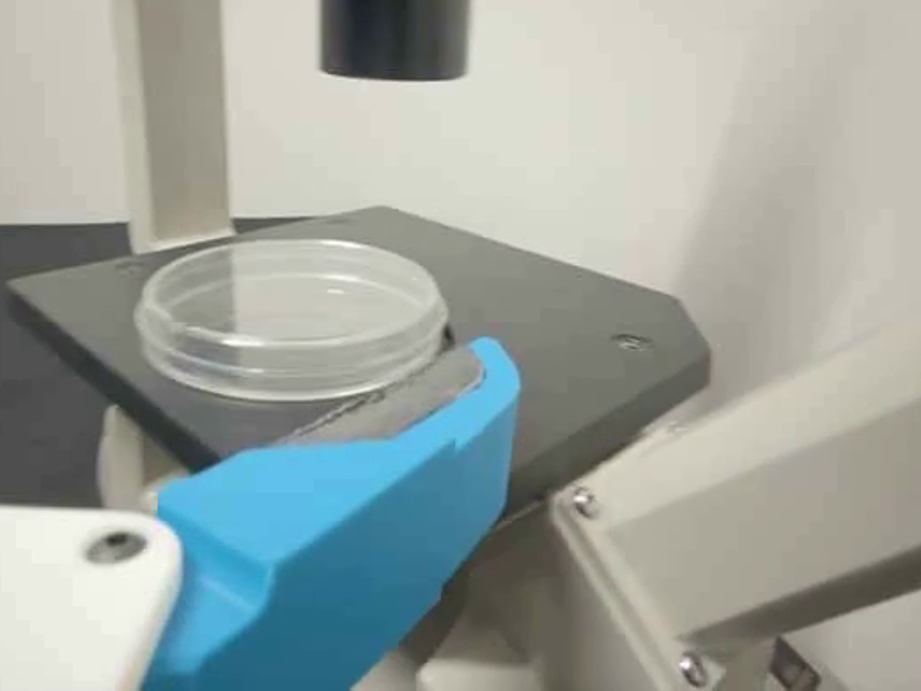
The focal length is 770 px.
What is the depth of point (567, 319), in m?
0.244
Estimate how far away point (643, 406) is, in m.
0.205
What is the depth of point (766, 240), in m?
0.448
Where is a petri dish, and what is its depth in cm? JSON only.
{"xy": [266, 319], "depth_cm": 22.2}
